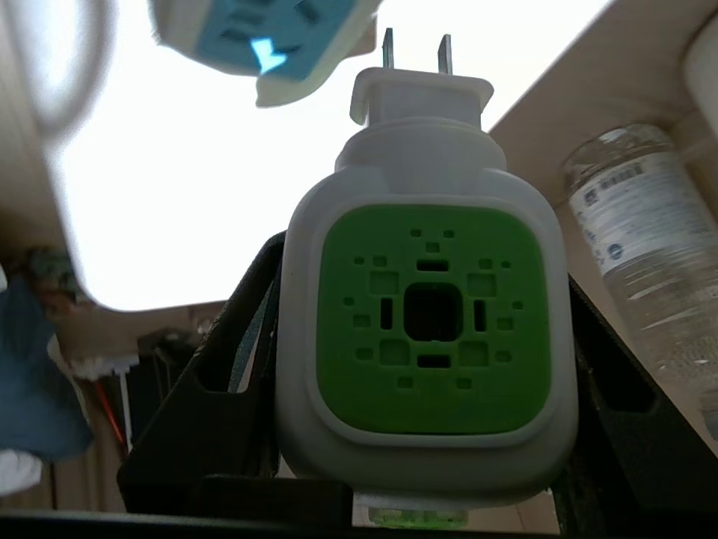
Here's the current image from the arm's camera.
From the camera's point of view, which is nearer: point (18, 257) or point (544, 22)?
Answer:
Point (544, 22), it seems.
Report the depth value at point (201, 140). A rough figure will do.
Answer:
Roughly 0.20 metres from the viewpoint.
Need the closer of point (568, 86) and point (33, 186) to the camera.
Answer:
Point (568, 86) is closer to the camera.
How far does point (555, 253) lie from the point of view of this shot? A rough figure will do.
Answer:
The camera is 0.08 metres from point (555, 253).
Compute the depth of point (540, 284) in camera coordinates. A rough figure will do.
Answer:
Roughly 0.08 metres from the viewpoint.
